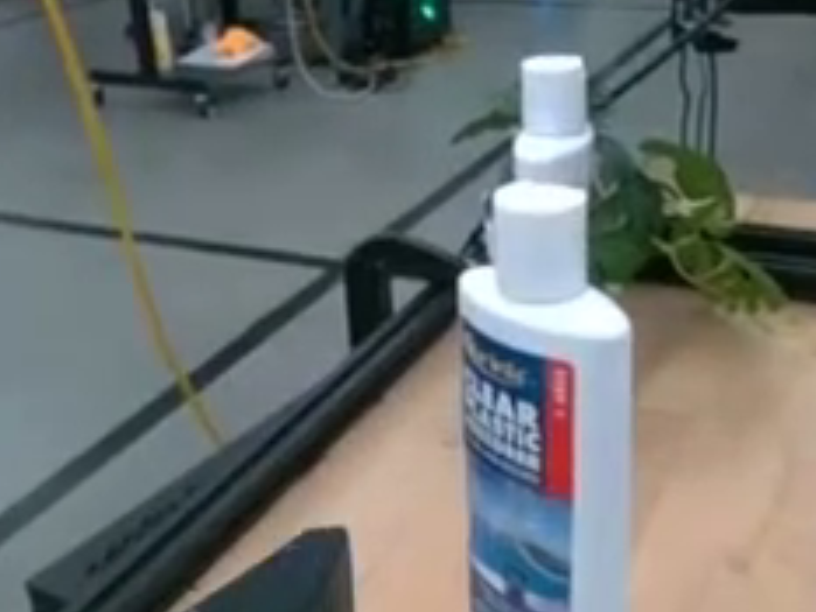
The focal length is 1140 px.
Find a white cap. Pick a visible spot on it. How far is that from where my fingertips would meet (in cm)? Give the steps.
Where the fingertips would meet: pixel (583, 564), depth ~ 11.0 cm
White cap: pixel (534, 208), depth ~ 31.9 cm
Forward = object depth - fingertip depth = 31.9 - 11.0 = 20.9 cm
Right of the fingertips ~ 0.6 cm
Down from the fingertips ~ -6.3 cm
Straight-line distance = sqrt(forward**2 + right**2 + down**2) = sqrt(20.9**2 + 0.6**2 + (-6.3)**2) = 21.8 cm
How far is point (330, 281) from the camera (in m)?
2.958
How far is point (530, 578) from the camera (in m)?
0.363
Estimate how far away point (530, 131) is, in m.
0.474
